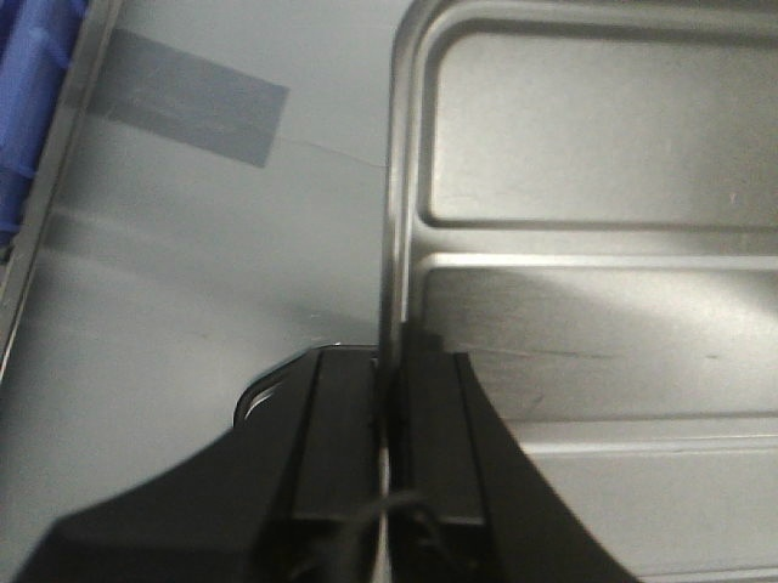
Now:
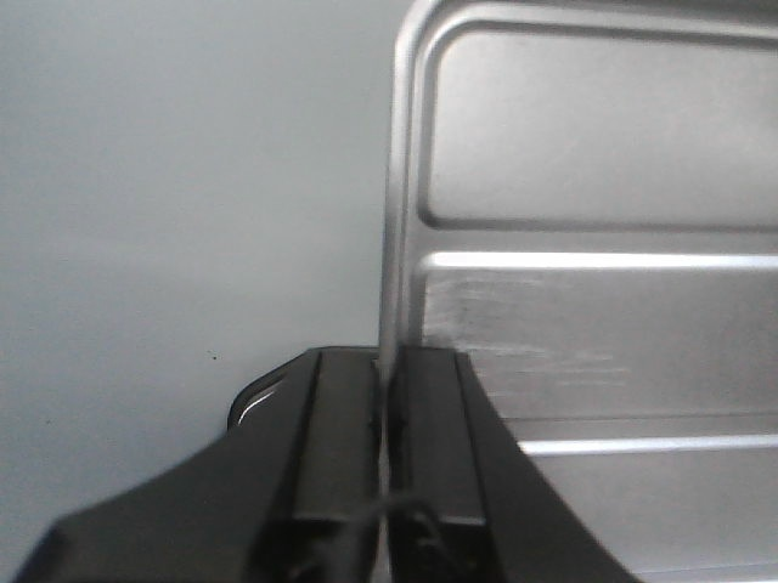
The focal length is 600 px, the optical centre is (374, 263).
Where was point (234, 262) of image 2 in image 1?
[236, 261]
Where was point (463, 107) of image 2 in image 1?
[459, 111]
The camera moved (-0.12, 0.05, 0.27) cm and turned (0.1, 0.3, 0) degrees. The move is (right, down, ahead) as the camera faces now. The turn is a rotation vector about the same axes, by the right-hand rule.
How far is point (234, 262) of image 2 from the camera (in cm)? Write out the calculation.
In image 1: (236, 261)
Lens distortion: small
Without the rotation = (236, 261) rotated by (-0.1, -0.3, 0) degrees = (233, 262)
Parallax in x = 233 - 234 = -1 px, too small to triangulate
Depth by eye ≈ 90.7 cm
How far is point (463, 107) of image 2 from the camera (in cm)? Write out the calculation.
In image 1: (459, 111)
Lens distortion: small
Without the rotation = (459, 111) rotated by (-0.1, -0.3, 0) degrees = (456, 112)
Parallax in x = 456 - 463 = -7 px, too small to triangulate
Depth by eye ≈ 12.2 cm
